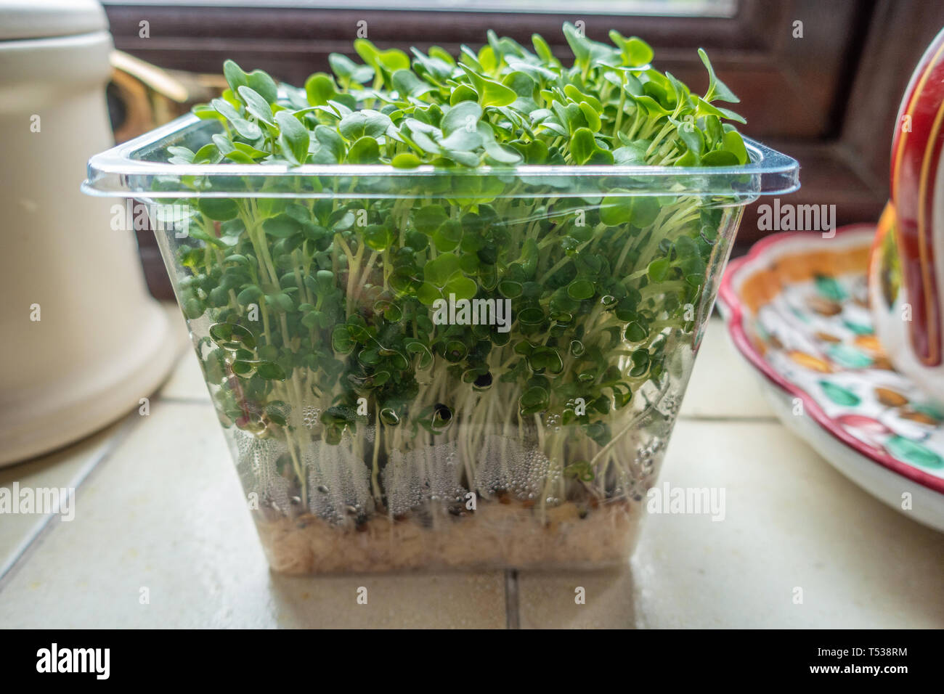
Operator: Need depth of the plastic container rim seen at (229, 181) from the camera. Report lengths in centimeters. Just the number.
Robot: 11.0
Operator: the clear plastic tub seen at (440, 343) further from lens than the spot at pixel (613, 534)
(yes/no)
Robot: No
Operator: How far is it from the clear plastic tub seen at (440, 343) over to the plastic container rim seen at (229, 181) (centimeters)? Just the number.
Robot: 3.5
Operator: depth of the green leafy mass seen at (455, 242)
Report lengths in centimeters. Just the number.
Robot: 11.3
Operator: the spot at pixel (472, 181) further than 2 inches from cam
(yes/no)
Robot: Yes
